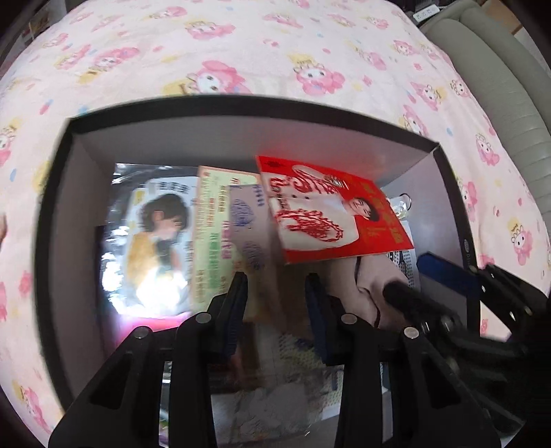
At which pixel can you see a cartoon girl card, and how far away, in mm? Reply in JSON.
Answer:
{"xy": [155, 241], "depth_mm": 123}

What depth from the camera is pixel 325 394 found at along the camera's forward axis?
12.5 centimetres

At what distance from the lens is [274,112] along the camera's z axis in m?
0.112

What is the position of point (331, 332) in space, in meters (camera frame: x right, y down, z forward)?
(0.022, 0.041, 0.072)

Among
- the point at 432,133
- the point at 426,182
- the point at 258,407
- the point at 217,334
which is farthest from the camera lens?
the point at 432,133

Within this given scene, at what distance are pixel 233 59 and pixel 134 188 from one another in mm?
217

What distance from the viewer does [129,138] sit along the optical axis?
4.05 inches

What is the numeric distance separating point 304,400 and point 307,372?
24mm

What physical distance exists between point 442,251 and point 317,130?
0.159m

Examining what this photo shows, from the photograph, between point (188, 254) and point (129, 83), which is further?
point (129, 83)

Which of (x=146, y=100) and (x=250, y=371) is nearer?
(x=146, y=100)

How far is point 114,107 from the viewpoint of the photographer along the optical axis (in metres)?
0.079

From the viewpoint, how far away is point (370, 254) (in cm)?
13.8

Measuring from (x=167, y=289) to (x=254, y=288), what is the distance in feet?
0.186

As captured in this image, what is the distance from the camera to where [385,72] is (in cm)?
29.9

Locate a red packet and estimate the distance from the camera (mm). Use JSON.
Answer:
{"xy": [337, 220], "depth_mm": 141}

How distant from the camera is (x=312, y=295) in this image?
0.097m

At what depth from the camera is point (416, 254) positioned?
0.605 ft

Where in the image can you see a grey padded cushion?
(500, 86)

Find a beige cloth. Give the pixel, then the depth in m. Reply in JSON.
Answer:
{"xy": [371, 275], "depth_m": 0.135}

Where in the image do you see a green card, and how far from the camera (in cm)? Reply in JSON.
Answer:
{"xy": [213, 234], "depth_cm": 13.6}

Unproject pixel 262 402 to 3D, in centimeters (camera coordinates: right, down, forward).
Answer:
(-0.8, 11.7, 10.3)

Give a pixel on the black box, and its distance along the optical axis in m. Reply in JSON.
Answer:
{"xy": [241, 103], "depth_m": 0.103}
